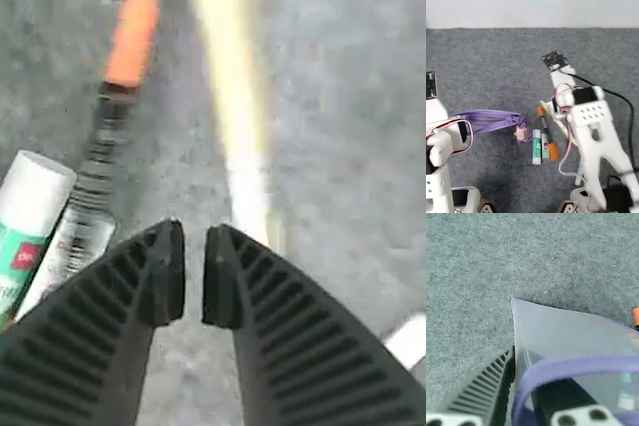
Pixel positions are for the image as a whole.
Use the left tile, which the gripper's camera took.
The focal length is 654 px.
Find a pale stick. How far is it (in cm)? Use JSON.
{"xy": [233, 64], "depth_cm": 21.9}
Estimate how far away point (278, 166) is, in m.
0.222
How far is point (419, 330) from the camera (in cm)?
22.8
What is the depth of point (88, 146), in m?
0.217
